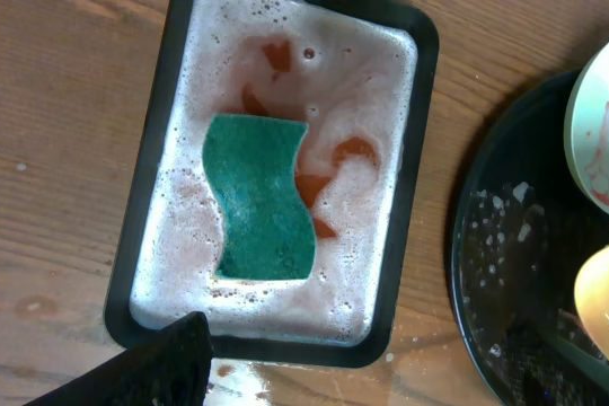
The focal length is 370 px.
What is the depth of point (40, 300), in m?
0.244
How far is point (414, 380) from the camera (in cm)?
31.4
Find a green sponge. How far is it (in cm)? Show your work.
Position in the image: (250, 147)
Opposite edges: (253, 116), (264, 279)
Size in the image = sqrt((264 - 253)^2 + (279 - 116)^2) = 163 px
True size ≈ 11.5 cm
Distance = focal length * true size / size in the image = 370 * 11.5 / 163 = 26.1 cm
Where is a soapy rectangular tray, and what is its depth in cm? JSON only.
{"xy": [324, 354], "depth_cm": 28.1}
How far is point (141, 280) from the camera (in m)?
0.253
